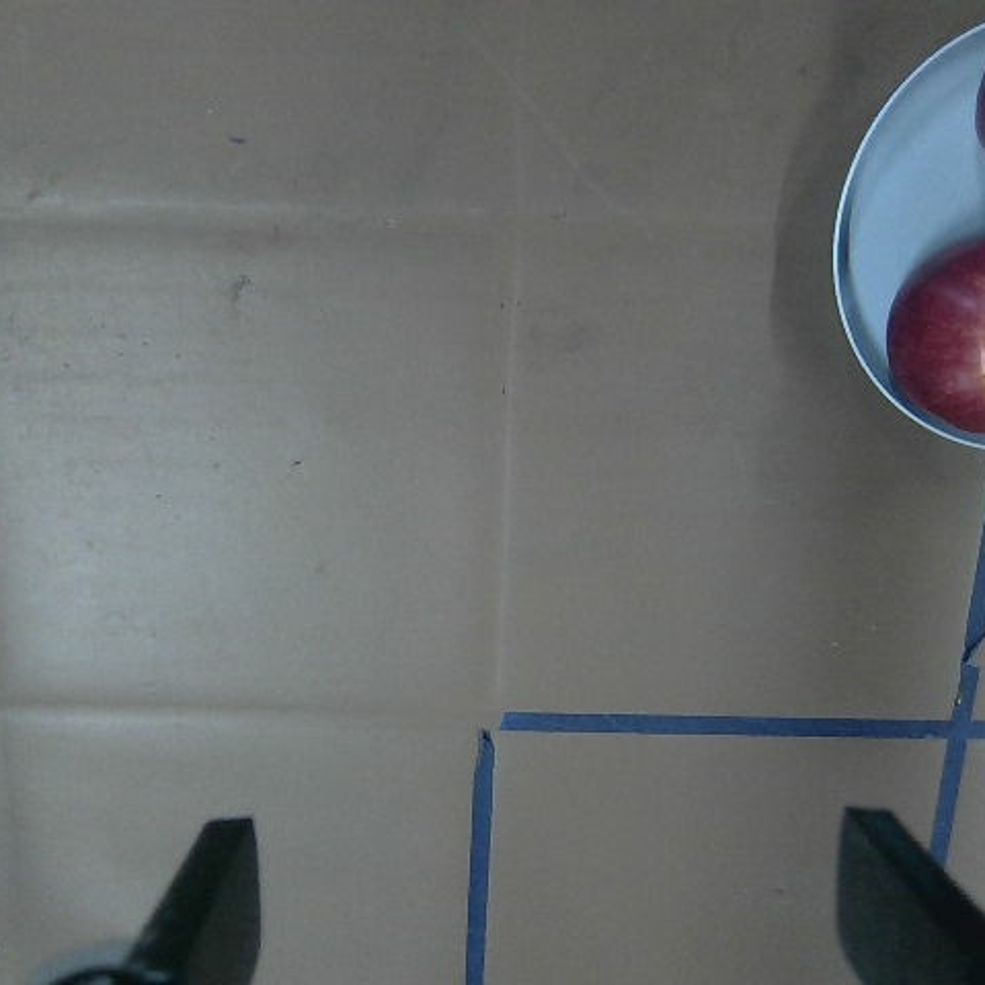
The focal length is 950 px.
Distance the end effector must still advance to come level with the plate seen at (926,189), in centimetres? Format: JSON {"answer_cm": 26.5}
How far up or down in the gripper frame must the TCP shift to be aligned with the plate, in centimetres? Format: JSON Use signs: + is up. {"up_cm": 16.2}
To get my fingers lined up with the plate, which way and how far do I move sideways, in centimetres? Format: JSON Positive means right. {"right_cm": 18.0}
